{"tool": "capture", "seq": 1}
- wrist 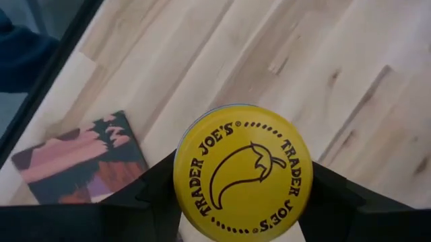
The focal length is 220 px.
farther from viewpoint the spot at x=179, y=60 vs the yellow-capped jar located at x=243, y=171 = the spot at x=179, y=60
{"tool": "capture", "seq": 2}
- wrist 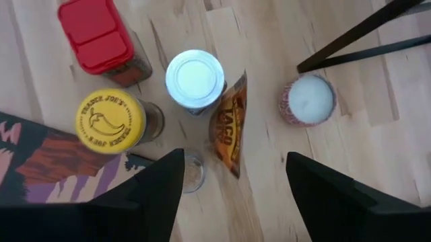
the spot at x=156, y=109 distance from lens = 24.5 cm
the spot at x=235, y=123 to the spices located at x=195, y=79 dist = 4.8 cm
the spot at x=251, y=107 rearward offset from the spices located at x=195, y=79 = 11.2 cm
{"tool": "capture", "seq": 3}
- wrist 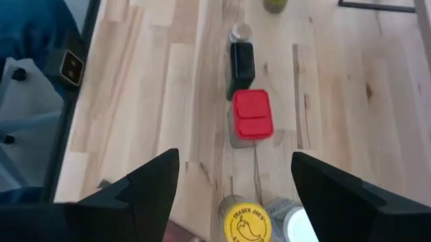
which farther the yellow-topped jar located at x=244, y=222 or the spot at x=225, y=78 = the spot at x=225, y=78
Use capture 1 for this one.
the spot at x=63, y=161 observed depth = 29.0 cm
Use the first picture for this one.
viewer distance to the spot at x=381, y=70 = 30.3 cm
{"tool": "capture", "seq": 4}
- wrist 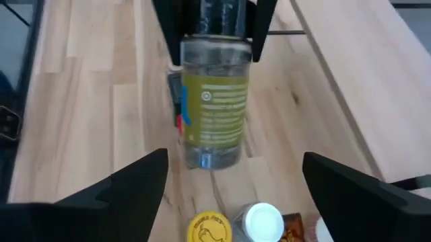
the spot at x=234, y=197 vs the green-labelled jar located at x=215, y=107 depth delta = 22.3 cm
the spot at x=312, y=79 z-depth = 48.8 cm
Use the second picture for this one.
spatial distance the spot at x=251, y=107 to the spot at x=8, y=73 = 29.5 cm
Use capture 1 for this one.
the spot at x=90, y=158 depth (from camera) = 29.3 cm
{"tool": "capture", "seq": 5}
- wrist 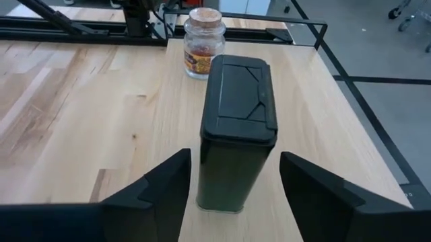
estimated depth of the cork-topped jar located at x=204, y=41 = 20.3 cm
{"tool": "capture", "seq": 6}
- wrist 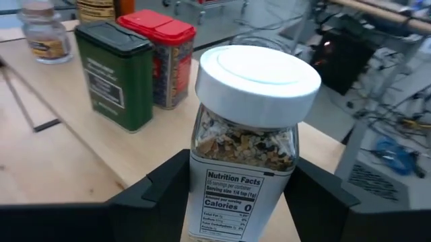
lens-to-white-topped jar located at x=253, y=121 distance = 7.2 cm
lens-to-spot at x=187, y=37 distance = 20.5 cm
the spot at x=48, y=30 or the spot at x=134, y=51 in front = the spot at x=134, y=51
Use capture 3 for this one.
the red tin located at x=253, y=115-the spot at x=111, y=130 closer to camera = the red tin located at x=253, y=115
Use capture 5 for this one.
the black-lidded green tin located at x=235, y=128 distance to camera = 8.7 cm
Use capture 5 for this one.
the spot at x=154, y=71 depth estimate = 46.6 cm
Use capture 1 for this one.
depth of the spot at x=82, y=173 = 29.5 cm
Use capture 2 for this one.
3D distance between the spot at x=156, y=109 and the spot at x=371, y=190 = 21.5 cm
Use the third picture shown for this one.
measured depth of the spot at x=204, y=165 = 33.8 cm
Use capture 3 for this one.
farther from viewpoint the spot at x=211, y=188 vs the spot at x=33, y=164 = the spot at x=33, y=164
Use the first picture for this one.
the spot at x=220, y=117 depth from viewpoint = 7.4 cm
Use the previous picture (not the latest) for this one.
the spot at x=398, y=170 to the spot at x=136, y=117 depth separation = 86.0 cm
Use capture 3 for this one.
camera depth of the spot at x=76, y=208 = 3.8 cm
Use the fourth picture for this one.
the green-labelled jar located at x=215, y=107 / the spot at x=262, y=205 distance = 16.8 cm
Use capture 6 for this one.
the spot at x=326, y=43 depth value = 220.0 cm
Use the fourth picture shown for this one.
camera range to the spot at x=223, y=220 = 23.6 cm
